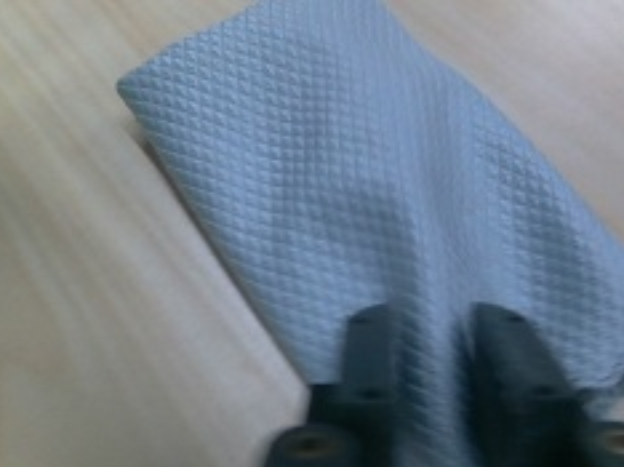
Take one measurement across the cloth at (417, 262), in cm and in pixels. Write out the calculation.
Actual span ≈ 6.4 cm
Edge pixels: (280, 346), (558, 176)
Span in the image = √((558 − 280)² + (346 − 176)²) = 326 px
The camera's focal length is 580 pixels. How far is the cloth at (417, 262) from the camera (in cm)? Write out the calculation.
Depth = focal length × actual span ÷ span in the image = 580 × 6.4 ÷ 326 = 11.4 cm
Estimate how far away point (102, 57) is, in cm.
16.1
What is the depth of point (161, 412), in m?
0.116
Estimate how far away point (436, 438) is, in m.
0.092
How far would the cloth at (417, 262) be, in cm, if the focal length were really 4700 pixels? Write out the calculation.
Depth = focal length × actual span ÷ span in the image = 4700 × 6.4 ÷ 326 = 92.3 cm
